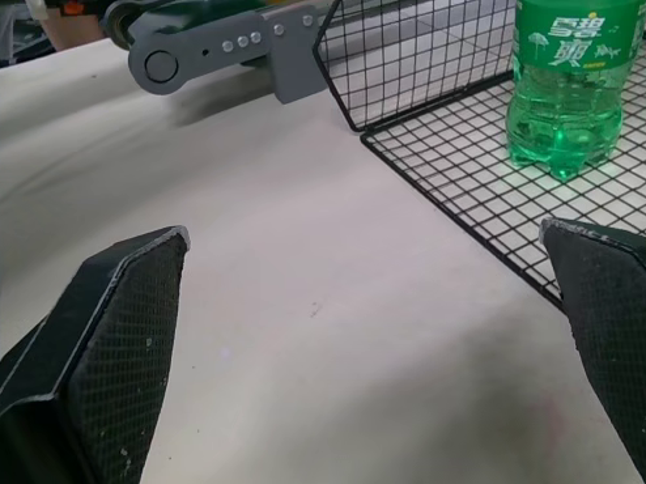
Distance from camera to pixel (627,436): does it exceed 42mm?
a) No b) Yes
b
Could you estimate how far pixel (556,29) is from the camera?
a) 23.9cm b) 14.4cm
a
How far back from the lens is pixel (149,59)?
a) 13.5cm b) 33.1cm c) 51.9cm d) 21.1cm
b
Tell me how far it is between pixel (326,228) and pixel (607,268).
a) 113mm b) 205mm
b
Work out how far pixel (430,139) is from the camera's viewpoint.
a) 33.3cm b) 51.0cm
a
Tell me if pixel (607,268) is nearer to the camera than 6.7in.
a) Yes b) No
a
